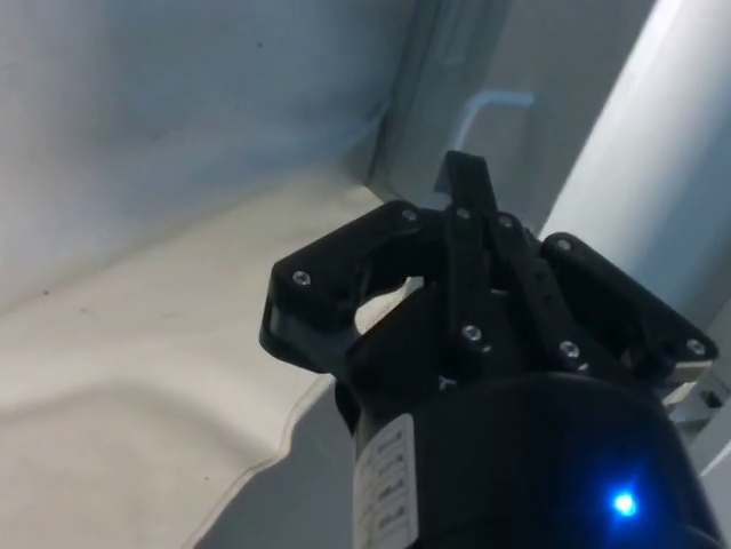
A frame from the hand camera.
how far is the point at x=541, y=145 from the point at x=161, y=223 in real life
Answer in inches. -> The distance is about 10.4 in.
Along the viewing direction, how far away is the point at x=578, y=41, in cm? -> About 41.9 cm.
